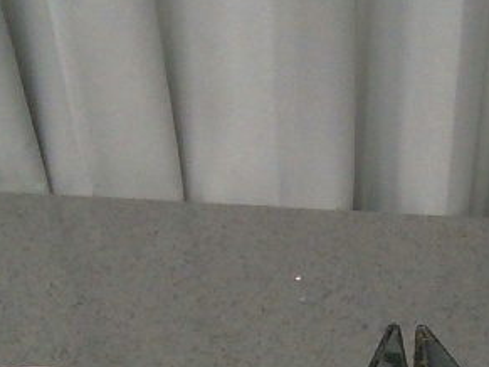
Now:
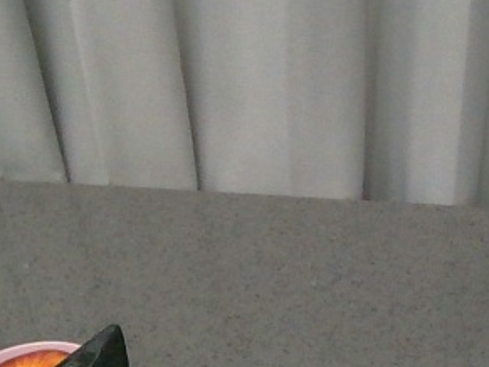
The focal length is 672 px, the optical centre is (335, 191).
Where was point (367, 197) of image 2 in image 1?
[357, 208]
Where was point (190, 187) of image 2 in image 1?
[176, 198]
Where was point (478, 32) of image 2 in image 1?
[470, 39]
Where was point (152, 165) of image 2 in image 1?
[136, 175]
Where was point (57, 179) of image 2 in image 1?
[39, 190]
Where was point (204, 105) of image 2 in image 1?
[189, 113]
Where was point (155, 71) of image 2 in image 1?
[139, 79]
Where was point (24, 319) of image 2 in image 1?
[3, 338]
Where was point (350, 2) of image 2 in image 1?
[339, 8]
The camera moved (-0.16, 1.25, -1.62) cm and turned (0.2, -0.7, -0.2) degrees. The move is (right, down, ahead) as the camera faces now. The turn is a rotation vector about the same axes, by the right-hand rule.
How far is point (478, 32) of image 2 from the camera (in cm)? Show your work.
In image 1: (470, 39)
Lens distortion: small
Corrected for the turn = (470, 39) rotated by (-0.2, 0.7, 0.2) degrees = (479, 42)
Disparity in y = 42 - 32 = 10 px
Pixels from centre = 42 - 191 = -149 px
Depth = (focal length * move down - pixels from centre * move ahead) / disparity = (672 * 1.25 - (-149) * (-1.62)) / 10 = (840 - 241.38) / 10 = 598.62 / 10 = 59.9 cm
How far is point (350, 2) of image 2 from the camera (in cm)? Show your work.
In image 1: (339, 8)
Lens distortion: small
Corrected for the turn = (339, 8) rotated by (-0.2, 0.7, 0.2) degrees = (348, 11)
Disparity in y = 11 - 2 = 9 px, too small to triangulate
Estimated depth ≈ 59.4 cm
